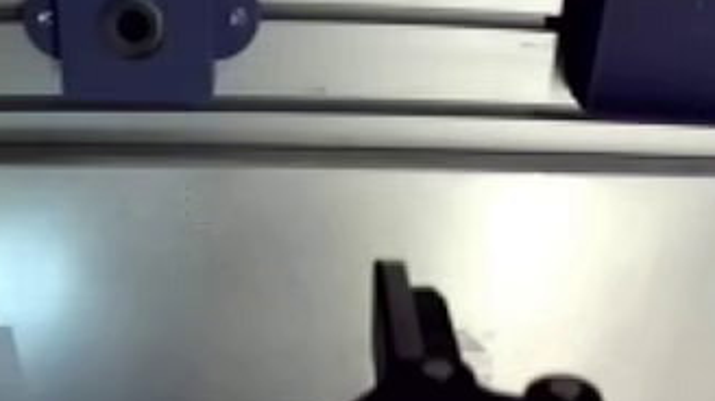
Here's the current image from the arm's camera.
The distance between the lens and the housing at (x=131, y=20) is 38.2 centimeters.
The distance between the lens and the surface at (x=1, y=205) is 43.1 centimeters.
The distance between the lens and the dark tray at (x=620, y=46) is 42.1 centimeters.
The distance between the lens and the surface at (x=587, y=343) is 51.2 centimeters.
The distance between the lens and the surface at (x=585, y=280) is 48.7 centimeters.
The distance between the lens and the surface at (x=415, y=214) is 45.6 centimeters.
